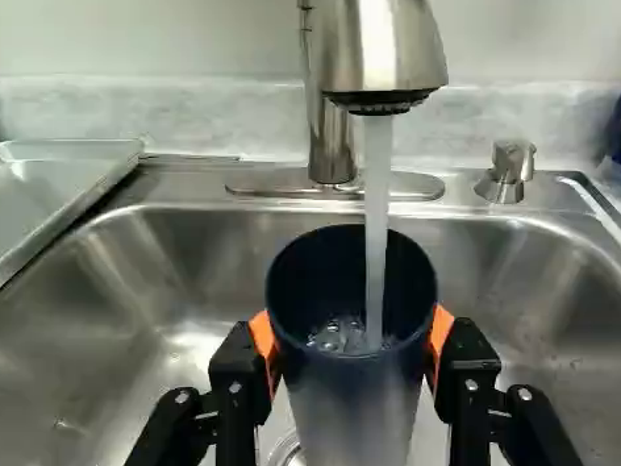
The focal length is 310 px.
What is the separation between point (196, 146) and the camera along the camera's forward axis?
0.47 meters

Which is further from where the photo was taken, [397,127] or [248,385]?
[397,127]

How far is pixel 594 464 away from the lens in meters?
0.23

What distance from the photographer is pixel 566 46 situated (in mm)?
337

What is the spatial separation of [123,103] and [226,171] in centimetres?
16.7

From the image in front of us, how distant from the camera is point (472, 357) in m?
0.11

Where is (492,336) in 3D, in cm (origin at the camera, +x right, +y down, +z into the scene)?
(23.6, 13.4, 37.6)

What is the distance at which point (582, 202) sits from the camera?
1.047 feet

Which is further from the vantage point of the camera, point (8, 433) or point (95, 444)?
point (95, 444)

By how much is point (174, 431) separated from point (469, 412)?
10.2cm

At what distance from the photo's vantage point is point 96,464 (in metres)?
0.35

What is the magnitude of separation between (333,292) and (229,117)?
13.70 inches

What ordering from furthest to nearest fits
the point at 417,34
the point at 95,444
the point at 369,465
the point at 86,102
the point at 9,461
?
the point at 86,102
the point at 95,444
the point at 9,461
the point at 369,465
the point at 417,34

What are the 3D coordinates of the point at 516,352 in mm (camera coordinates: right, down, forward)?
(252, 146, 349)

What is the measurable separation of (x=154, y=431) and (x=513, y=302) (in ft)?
1.22

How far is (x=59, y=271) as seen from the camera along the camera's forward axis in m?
0.34

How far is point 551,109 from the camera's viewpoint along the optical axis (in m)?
0.35

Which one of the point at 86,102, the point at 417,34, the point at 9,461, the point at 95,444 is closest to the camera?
the point at 417,34

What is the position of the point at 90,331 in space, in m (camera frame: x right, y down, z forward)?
(-0.238, 0.108, 0.368)

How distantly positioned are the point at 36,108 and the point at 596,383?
0.73m

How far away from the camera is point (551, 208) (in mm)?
316

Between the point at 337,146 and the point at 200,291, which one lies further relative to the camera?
the point at 200,291

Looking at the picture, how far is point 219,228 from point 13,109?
1.163 ft
